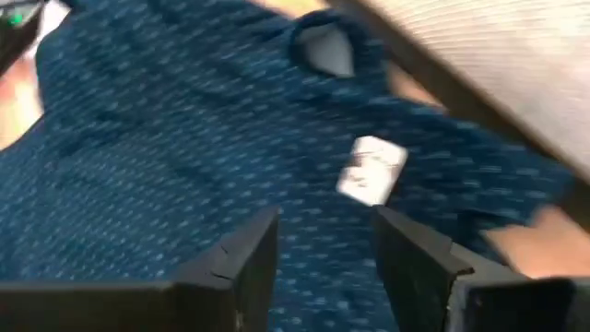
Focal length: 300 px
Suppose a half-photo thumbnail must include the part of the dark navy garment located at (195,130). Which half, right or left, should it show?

left

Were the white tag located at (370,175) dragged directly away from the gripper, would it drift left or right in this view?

right

